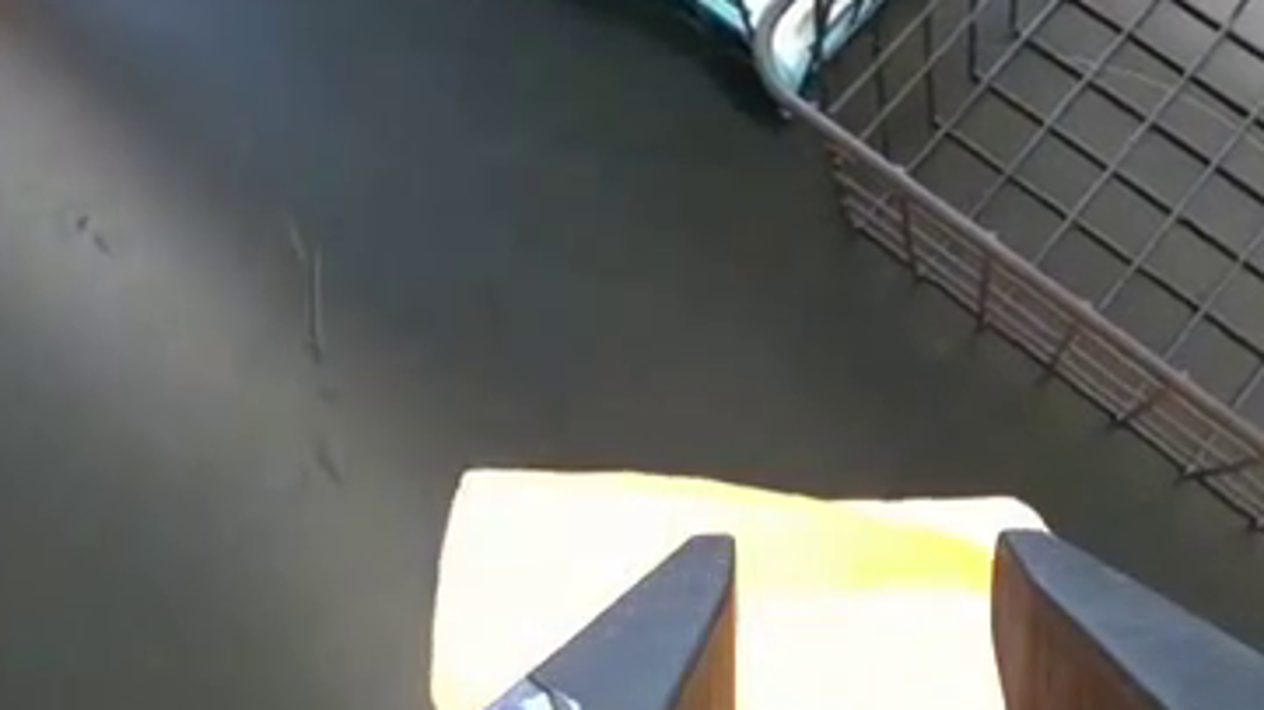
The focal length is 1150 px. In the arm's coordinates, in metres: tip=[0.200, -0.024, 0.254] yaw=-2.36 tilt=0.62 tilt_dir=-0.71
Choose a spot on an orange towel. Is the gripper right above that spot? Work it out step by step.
Orange towel: pixel (845, 599)
Spot straight below the gripper: (866, 670)
Gap right in the picture ≈ -0.006 m
Gap up in the picture ≈ 0.022 m
Picture right, in the arm's axes = (cos(yaw), sin(yaw)) = (cos(-2.36), sin(-2.36)) = (-0.710, -0.704)
Picture up, in the arm's axes = (-sin(yaw), cos(yaw)) = (0.704, -0.710)
Move = gap right × picture right + gap up × picture up = -0.006 × (-0.710, -0.704) + 0.022 × (0.704, -0.710) = (0.020, -0.011) m
Target = tip + move = (0.200, -0.024) + (0.020, -0.011) = (0.220, -0.035) m
Distance to move = √(0.020² + (-0.011)²) = 0.023 m
Lined up (within 0.02 m)? 0.023 ≥ 0.02, so no
